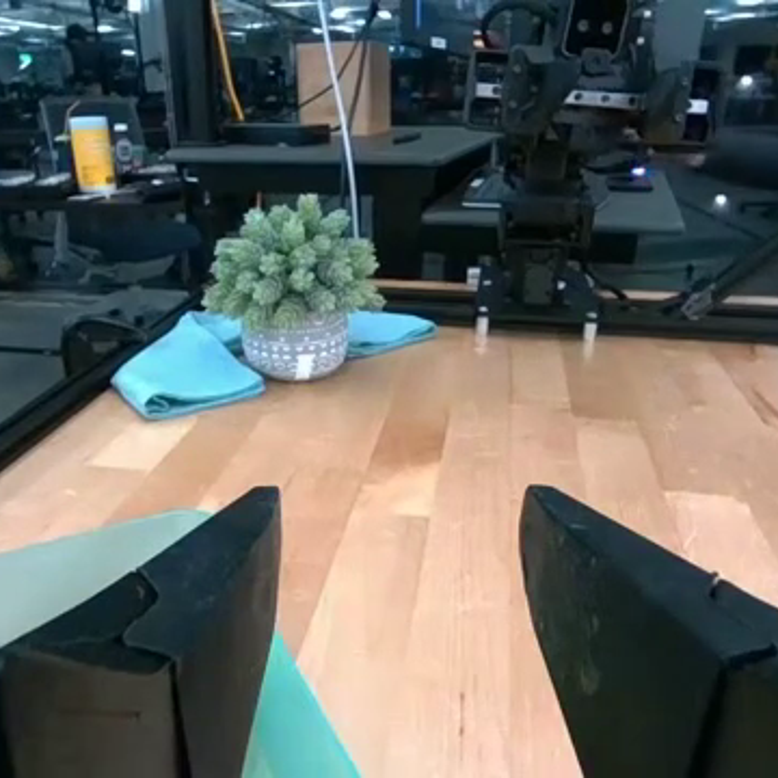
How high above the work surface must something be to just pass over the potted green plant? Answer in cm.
13.0 cm

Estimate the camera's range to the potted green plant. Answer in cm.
54.9 cm

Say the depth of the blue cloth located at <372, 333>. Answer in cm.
68.9 cm

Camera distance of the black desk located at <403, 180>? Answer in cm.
102.6 cm

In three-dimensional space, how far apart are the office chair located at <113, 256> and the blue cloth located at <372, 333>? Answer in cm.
282.5 cm

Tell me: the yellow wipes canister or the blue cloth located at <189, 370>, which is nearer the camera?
the blue cloth

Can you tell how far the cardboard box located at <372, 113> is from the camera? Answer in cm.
128.1 cm

